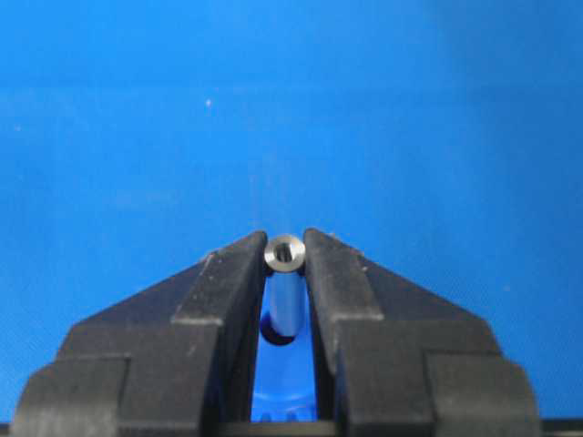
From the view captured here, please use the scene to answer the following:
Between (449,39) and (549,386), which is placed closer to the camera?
(549,386)

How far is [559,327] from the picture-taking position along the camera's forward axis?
24.2cm

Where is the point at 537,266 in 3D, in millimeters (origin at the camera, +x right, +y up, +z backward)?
(107, -17, -254)

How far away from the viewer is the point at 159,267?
257mm

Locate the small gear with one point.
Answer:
(282, 381)

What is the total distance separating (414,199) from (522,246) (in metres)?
0.050

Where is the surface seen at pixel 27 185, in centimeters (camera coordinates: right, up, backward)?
(-12.5, 2.0, -28.4)

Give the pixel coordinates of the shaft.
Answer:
[284,252]

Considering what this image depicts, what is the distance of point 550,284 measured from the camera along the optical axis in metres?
0.251

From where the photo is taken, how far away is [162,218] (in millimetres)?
269

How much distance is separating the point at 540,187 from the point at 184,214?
0.537ft

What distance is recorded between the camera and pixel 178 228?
26.6cm

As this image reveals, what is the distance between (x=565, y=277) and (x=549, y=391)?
51mm

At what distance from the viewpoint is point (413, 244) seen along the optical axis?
25.8cm

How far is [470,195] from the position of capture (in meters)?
0.270

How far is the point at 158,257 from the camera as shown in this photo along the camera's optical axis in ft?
0.850
